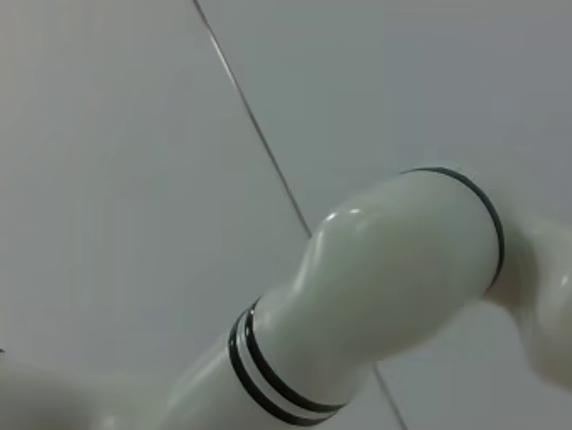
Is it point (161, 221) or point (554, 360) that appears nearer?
point (554, 360)

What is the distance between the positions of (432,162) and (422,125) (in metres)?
0.036

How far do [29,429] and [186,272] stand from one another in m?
0.363

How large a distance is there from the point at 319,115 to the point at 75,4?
0.838ft

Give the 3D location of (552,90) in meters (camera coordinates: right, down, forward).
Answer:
(0.242, -0.113, 0.942)

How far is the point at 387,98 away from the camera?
948 mm

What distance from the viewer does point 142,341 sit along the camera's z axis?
36.05 inches

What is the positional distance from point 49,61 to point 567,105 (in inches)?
18.90

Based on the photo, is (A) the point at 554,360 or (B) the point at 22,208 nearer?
(A) the point at 554,360

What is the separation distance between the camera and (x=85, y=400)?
1.905 feet

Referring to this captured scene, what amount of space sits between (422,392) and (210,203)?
257mm

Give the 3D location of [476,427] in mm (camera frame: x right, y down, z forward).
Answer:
(167, 187, 888)

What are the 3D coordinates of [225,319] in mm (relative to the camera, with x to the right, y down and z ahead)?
(-55, 94, 915)

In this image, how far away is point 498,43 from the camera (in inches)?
37.48

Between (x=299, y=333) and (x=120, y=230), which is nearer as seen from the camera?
(x=299, y=333)

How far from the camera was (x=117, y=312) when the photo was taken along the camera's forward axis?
922 mm

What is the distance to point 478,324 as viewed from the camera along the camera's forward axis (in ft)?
2.969

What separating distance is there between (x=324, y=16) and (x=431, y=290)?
0.550m

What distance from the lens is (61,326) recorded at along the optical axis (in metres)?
0.923

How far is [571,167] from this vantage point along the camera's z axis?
92.8 cm

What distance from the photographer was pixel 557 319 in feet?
1.519
